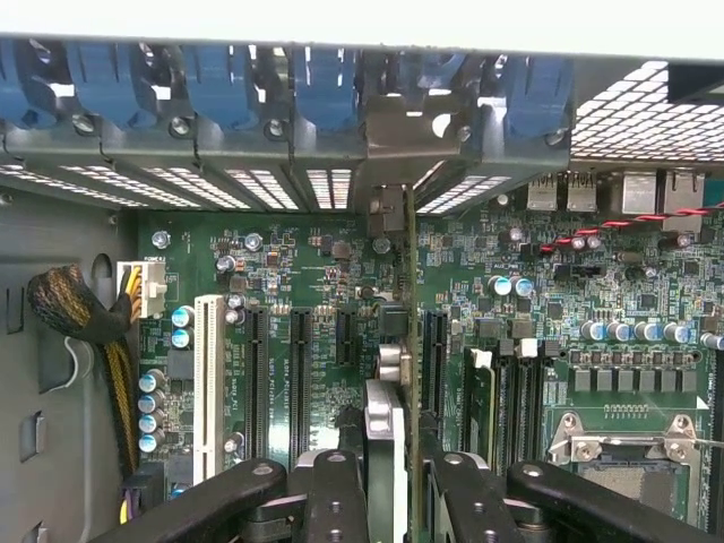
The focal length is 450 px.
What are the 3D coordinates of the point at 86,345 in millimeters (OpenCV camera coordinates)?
(-101, 25, 163)

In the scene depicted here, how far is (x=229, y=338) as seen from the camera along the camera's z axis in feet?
0.677

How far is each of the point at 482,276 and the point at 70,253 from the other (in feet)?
0.567

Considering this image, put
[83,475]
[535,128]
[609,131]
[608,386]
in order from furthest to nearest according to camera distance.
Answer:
[608,386]
[83,475]
[609,131]
[535,128]

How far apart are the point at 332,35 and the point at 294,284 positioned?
15.7 cm

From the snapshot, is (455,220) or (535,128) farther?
(455,220)

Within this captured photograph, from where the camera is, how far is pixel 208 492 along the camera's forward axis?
8.7 cm

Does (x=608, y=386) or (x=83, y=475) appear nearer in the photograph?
(x=83, y=475)

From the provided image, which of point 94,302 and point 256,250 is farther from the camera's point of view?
point 256,250

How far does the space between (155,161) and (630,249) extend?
21.0cm

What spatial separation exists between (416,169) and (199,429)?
0.503 feet

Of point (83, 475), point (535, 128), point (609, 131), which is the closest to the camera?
point (535, 128)

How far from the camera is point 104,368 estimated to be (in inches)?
7.42

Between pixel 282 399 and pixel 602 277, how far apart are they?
16.4 cm

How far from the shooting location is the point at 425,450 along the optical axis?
113 mm

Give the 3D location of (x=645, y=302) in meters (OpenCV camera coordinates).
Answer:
(0.138, 0.012, 0.214)

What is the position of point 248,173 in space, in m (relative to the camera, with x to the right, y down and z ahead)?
(-0.029, -0.027, 0.117)

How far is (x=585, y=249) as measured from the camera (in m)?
0.205

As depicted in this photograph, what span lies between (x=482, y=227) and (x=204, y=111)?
153 millimetres

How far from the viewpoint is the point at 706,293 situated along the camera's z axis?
0.216 meters

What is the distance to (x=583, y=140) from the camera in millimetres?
153

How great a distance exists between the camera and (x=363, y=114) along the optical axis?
97mm

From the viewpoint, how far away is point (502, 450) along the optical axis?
21.3 centimetres
